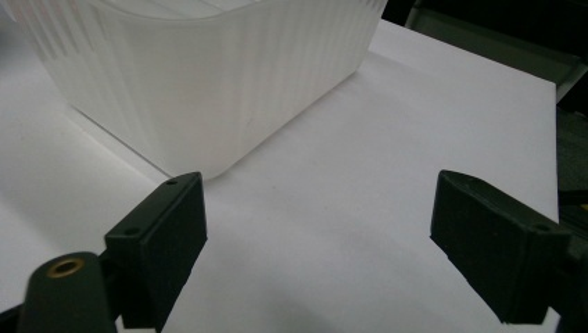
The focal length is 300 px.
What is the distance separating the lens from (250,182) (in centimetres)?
18.3

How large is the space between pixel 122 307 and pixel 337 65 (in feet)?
0.73

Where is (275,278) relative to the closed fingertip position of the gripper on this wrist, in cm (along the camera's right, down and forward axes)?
(-1.8, 4.7, 3.3)

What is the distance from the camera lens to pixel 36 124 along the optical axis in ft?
0.62

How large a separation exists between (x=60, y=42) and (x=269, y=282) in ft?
0.52

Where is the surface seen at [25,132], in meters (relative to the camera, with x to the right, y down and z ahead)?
(-0.163, -0.021, 0.182)

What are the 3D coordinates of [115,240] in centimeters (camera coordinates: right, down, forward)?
(-3.7, 1.5, 6.2)

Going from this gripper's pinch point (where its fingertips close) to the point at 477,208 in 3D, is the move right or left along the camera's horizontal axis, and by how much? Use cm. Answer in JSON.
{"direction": "right", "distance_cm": 3.9}

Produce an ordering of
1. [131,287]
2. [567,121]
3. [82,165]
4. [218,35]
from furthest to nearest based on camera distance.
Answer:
[567,121], [82,165], [218,35], [131,287]

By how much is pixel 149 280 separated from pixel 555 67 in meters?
1.80

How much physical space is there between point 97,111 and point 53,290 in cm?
15.2

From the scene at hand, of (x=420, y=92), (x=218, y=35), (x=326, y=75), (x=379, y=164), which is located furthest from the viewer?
(x=420, y=92)

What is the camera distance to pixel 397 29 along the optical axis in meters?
0.40

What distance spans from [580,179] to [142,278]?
1.86 meters

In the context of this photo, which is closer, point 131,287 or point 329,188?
point 131,287

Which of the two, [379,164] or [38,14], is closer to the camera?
[38,14]

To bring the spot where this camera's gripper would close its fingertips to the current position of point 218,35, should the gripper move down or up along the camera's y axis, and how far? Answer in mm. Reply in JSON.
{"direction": "up", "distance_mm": 57}

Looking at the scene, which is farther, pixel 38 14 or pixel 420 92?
pixel 420 92

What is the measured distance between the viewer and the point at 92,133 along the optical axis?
0.19 m

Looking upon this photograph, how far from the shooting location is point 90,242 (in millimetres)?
143

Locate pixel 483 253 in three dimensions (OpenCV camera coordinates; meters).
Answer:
(0.049, 0.022, 0.077)

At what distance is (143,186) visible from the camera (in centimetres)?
17.0

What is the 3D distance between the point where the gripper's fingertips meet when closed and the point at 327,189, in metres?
0.08

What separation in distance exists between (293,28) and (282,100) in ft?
0.15

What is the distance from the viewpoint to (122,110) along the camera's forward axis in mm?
152

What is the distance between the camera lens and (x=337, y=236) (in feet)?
0.55

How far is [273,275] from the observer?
0.15 meters
